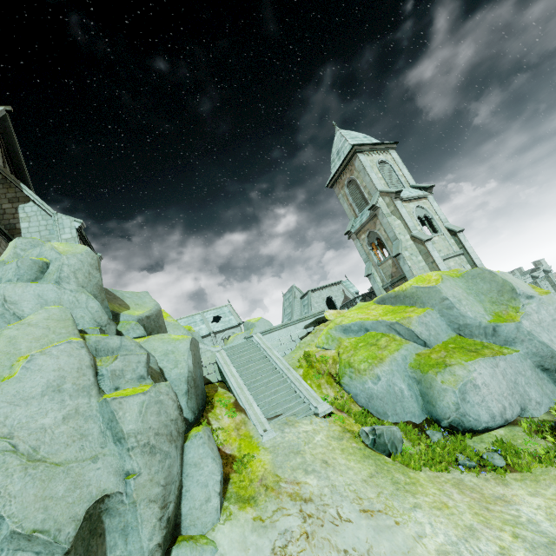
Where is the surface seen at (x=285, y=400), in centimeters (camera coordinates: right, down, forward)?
(33, 557, 1259)

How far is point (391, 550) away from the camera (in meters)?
6.63

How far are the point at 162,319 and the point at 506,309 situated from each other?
57.1 feet

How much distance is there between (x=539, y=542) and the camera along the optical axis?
6.83 m

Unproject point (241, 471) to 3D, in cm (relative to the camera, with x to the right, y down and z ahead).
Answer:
(-118, 634, 912)

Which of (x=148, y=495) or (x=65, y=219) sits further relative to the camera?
(x=65, y=219)

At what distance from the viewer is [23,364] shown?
638 cm

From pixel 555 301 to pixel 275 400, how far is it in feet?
46.9

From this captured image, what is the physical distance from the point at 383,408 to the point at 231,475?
7.12 m

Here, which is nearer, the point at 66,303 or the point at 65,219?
the point at 66,303

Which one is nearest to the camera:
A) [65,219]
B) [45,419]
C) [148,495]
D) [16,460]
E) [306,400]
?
[16,460]

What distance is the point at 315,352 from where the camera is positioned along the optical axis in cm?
1627

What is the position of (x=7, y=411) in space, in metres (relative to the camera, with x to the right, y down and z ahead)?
(-5.56, 2.74, 5.71)

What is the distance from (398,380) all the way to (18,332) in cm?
1378

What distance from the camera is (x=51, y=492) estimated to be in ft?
17.6

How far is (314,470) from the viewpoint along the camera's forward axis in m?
8.91

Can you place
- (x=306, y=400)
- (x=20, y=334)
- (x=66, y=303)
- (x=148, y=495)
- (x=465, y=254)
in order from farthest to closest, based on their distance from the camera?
(x=465, y=254) → (x=306, y=400) → (x=66, y=303) → (x=20, y=334) → (x=148, y=495)

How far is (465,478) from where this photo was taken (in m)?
9.23

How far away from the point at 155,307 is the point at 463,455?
14.7 m

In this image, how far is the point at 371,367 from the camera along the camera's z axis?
43.4 ft

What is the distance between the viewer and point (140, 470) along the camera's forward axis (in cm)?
661

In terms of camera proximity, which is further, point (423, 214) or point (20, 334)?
point (423, 214)

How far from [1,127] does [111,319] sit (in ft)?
60.4
